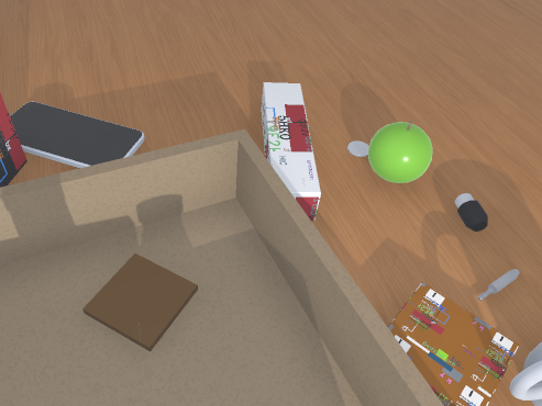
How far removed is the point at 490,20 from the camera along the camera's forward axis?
0.80 meters

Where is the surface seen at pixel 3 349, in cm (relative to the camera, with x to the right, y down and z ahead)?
(-19.3, 10.6, 33.2)

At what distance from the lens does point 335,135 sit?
1.786 ft

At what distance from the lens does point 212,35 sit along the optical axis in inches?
26.99

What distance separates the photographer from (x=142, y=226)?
1.386 feet

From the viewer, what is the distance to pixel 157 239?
0.41 m

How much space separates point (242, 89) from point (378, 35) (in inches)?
10.43

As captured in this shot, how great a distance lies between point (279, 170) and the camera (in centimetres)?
43.7

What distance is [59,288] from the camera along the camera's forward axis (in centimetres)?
37.1

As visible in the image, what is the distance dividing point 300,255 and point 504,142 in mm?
346

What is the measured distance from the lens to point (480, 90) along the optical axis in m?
0.64

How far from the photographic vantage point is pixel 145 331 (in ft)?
1.13

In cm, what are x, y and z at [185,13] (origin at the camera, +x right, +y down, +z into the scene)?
(-13.3, -29.3, 72.7)

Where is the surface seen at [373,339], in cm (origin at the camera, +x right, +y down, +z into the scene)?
(6.2, 8.4, 28.7)
